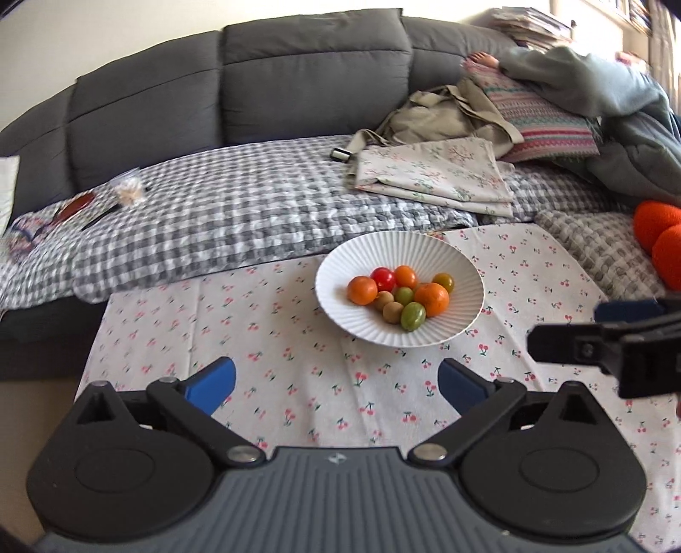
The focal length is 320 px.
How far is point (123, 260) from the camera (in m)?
0.453
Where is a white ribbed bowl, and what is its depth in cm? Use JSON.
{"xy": [464, 272], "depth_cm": 40.1}
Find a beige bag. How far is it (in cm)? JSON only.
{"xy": [438, 115], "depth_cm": 69.8}
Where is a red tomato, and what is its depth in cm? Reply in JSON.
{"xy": [383, 278], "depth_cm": 40.1}
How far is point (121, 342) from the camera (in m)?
0.382
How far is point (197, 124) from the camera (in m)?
0.788
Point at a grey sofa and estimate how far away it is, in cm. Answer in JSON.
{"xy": [306, 81], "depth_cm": 76.8}
